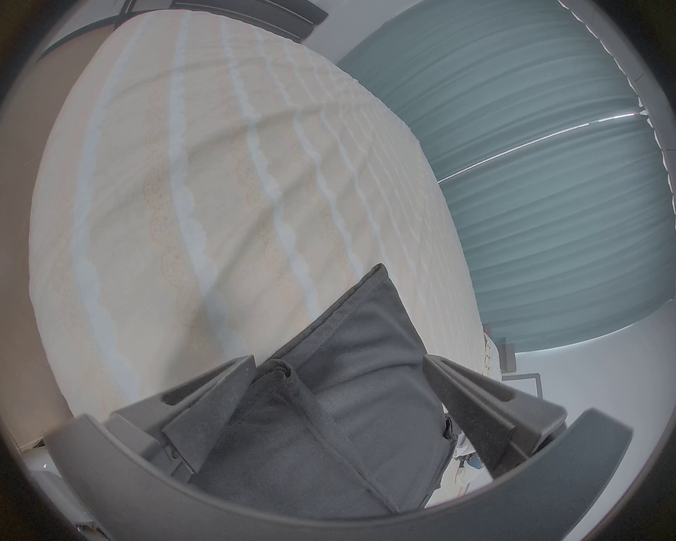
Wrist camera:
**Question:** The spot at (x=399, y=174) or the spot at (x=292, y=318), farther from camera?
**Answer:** the spot at (x=399, y=174)

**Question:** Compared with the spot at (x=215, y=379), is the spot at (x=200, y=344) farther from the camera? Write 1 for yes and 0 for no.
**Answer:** 1

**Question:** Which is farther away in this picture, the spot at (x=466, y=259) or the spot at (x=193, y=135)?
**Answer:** the spot at (x=466, y=259)

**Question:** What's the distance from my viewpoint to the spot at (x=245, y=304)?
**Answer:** roughly 12.1 cm

